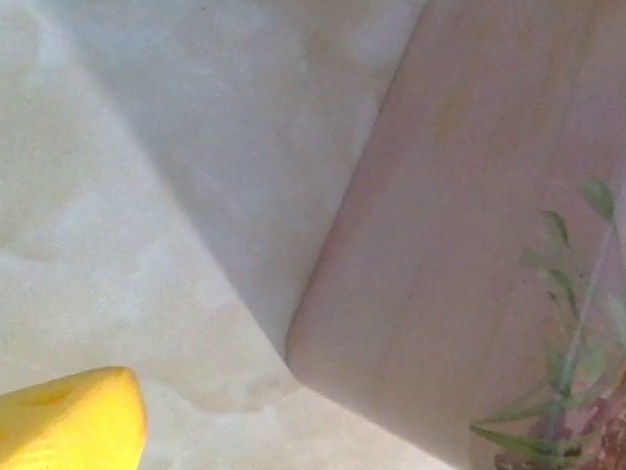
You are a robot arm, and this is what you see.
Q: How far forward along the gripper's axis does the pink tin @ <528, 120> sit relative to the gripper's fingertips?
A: 3.6 cm
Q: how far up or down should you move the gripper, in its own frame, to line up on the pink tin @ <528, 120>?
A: 3.4 cm up
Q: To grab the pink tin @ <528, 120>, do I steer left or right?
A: right
